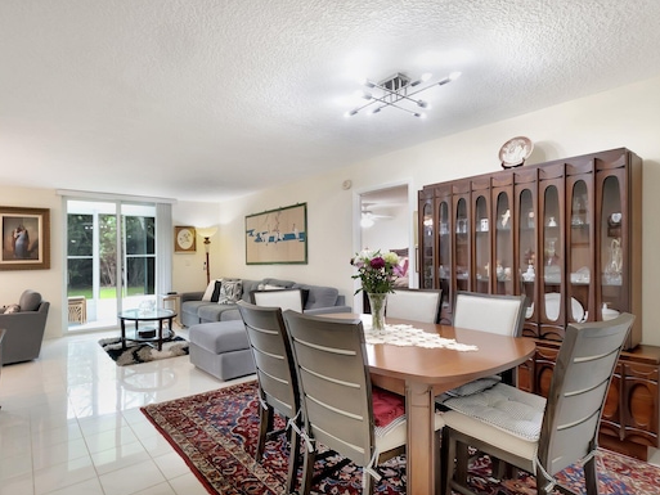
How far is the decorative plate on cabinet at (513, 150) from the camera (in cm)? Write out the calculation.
Edge pixels: (498, 152), (532, 152)
Physical size ≈ 27.4 cm
Size in the image = 532 - 498 = 34 px
Focal length ≈ 370 px
Depth = focal length * physical size / size in the image = 370 * 27.4 / 34 = 298.2 cm
